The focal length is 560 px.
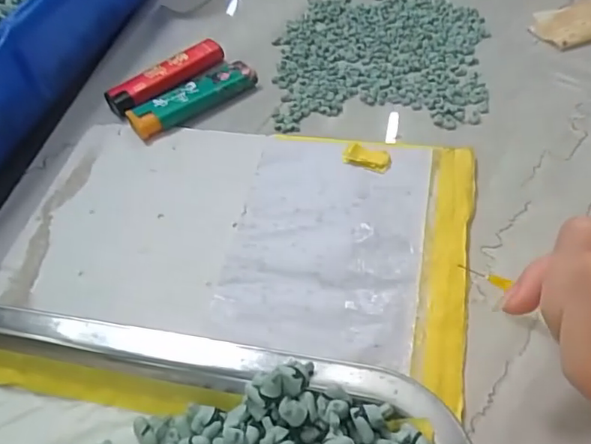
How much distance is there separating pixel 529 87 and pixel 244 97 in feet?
0.549

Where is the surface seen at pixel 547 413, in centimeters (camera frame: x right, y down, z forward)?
(9.4, 7.2, 20.8)

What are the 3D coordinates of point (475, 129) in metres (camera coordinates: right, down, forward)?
(0.099, -0.051, 0.305)

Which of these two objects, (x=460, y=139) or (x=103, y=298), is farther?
(x=460, y=139)

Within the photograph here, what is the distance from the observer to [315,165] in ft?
0.955

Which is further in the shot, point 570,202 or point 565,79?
point 565,79

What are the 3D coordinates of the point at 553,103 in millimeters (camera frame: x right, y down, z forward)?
(145, -67, 314)

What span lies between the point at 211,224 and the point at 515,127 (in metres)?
0.172

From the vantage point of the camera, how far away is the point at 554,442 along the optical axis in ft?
0.659

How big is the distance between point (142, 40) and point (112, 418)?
0.277m

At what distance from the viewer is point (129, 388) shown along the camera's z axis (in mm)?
220

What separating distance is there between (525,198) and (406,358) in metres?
0.108

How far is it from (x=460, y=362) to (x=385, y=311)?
1.42 inches

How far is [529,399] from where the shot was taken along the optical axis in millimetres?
211

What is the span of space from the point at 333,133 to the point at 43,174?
0.547 ft

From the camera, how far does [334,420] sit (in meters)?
0.189

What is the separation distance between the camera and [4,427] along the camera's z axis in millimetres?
220

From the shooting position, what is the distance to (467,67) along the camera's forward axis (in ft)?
1.112

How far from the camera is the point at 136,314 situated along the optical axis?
24.4 centimetres

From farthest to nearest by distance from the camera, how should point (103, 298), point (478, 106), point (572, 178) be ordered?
point (478, 106) → point (572, 178) → point (103, 298)

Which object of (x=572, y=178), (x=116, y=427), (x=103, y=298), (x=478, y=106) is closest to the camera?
(x=116, y=427)

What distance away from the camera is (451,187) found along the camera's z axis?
27.5 centimetres

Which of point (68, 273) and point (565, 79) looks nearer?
point (68, 273)
